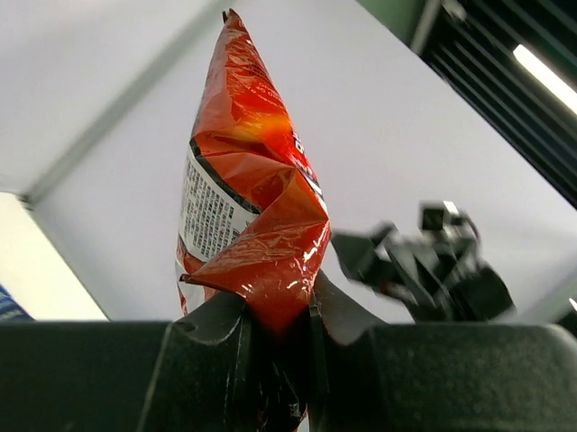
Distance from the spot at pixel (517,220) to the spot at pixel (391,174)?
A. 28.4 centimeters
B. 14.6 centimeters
A.
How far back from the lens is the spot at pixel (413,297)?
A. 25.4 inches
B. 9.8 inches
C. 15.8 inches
C.
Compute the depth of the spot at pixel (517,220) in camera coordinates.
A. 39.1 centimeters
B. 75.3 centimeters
B.
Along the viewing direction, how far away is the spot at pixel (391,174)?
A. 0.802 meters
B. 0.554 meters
A.
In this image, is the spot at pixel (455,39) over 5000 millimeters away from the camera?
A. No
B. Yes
A.
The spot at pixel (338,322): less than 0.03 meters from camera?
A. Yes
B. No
B.
